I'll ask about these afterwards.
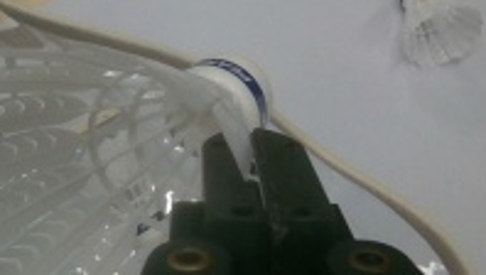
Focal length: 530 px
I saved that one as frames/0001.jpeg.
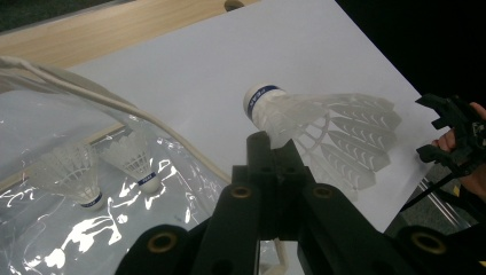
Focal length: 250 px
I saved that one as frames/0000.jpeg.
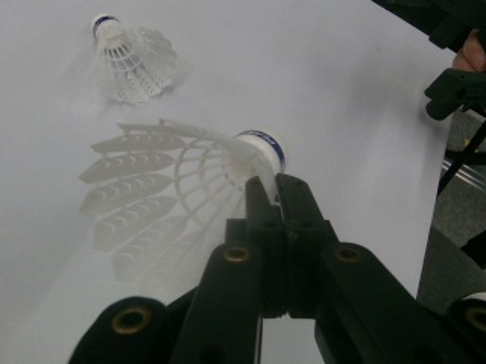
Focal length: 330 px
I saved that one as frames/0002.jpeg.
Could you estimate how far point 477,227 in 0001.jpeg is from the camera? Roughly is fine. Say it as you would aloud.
Forty-one centimetres.

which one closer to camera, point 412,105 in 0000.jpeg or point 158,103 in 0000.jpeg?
Point 158,103 in 0000.jpeg.

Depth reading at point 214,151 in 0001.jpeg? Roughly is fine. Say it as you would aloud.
Twelve centimetres.

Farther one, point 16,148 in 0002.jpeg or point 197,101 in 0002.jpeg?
Point 197,101 in 0002.jpeg.

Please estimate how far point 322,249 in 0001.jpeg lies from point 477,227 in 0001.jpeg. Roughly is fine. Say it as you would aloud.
Thirty-seven centimetres.

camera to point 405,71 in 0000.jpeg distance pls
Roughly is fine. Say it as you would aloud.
Sixty-four centimetres.

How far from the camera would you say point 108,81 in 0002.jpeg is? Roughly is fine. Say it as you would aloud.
Twenty-seven centimetres.

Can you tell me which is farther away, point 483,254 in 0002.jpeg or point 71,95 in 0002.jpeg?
Point 483,254 in 0002.jpeg.

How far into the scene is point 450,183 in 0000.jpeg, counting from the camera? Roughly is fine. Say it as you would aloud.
One hundred forty-six centimetres.

